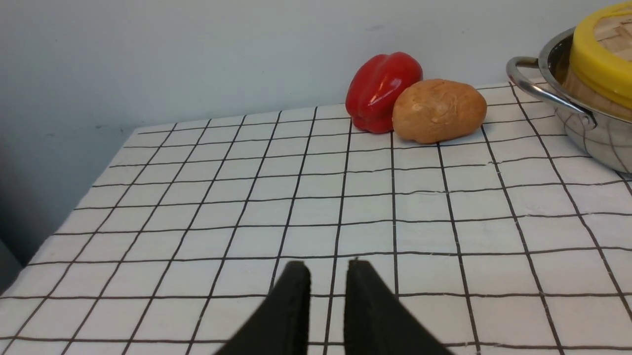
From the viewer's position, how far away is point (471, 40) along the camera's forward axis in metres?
0.522

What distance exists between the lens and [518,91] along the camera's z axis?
1.673 feet

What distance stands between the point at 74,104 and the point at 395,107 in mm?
417

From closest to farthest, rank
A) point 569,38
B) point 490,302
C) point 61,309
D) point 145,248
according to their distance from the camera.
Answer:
point 490,302, point 61,309, point 145,248, point 569,38

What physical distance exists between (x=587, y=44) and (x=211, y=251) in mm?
357

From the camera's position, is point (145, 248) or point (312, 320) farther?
point (145, 248)

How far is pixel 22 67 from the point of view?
553 millimetres

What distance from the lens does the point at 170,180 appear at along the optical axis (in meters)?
0.475

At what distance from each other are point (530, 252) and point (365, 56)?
1.013 feet

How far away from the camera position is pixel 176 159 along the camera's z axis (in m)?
0.511

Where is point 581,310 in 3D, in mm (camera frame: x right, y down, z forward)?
(164, 80, 280)

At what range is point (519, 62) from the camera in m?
0.409

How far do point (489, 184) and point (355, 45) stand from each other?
240 mm

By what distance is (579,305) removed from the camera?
28.3cm

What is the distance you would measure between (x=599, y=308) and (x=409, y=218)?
144 mm

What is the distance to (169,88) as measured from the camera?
567mm

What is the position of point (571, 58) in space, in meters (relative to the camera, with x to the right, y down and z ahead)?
(0.221, -0.109, 0.392)

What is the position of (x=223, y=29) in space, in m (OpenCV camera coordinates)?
(-0.111, -0.179, 0.521)

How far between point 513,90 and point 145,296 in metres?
0.441

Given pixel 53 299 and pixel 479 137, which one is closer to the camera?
pixel 53 299

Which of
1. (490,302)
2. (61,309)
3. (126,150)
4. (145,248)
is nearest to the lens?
(490,302)

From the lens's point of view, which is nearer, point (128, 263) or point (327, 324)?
point (327, 324)

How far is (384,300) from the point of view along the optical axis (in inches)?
3.65
